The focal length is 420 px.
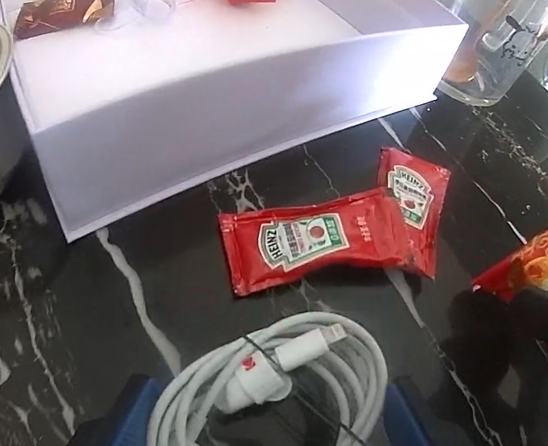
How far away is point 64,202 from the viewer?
14.1cm

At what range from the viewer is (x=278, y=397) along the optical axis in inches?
4.53

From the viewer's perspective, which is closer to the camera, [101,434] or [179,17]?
[101,434]

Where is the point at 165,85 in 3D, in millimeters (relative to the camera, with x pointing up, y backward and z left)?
(45, -130, 35)

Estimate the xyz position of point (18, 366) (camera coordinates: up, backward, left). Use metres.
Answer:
(-0.051, -0.127, 0.095)

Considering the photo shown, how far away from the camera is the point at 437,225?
184 mm

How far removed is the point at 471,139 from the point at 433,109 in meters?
0.03

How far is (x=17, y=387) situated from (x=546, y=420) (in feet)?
0.73

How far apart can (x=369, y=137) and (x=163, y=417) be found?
172mm

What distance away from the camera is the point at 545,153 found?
249 mm

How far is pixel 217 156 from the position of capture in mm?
178

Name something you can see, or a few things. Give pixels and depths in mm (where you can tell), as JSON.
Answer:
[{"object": "coiled white cable", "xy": [270, 429]}, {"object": "brown wrapper", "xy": [65, 11], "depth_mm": 226}]

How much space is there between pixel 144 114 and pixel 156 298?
0.07 metres

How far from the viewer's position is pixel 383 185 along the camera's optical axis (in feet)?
0.64

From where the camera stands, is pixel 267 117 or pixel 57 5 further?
pixel 57 5

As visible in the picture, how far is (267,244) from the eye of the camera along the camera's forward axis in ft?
0.54

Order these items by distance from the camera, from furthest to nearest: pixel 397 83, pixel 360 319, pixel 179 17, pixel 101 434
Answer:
pixel 179 17
pixel 397 83
pixel 360 319
pixel 101 434

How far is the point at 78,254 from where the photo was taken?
0.511 feet
